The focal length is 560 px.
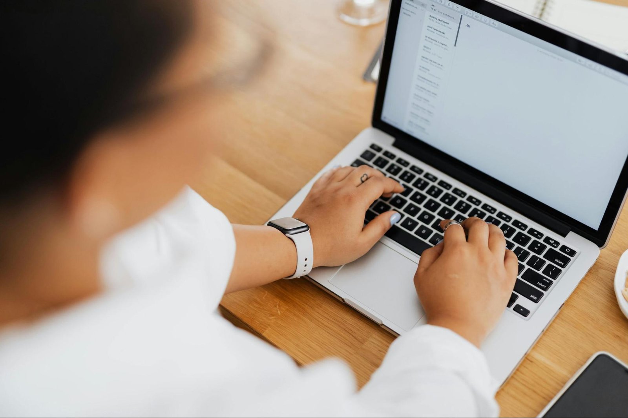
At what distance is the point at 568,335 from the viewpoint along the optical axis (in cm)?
73

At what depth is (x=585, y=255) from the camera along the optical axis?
76 cm

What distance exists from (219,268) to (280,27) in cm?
70

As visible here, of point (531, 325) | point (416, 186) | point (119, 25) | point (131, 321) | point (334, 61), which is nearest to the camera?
point (119, 25)

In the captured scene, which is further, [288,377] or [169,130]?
[288,377]

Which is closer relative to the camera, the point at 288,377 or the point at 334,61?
the point at 288,377

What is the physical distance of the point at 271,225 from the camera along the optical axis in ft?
2.59

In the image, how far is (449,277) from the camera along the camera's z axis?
0.70m

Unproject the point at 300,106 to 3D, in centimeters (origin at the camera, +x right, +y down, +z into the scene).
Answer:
(-3, -19, 104)

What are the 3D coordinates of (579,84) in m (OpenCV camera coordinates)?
(0.32, -0.15, 0.68)

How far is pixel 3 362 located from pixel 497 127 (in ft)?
2.16

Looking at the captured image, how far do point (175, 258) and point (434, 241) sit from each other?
378mm

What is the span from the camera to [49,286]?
0.43 meters

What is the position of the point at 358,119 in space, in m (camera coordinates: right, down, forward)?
(0.08, -0.16, 1.02)

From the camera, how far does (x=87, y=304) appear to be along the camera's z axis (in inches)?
18.5

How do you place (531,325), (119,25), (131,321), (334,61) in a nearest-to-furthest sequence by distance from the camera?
1. (119,25)
2. (131,321)
3. (531,325)
4. (334,61)

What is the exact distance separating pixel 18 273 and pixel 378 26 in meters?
0.94

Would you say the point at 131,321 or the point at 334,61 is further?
the point at 334,61

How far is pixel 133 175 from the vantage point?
0.39m

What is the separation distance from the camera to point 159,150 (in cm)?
39

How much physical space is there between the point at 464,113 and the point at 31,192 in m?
0.61

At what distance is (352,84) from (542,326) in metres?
0.58

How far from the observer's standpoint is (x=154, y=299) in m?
0.52
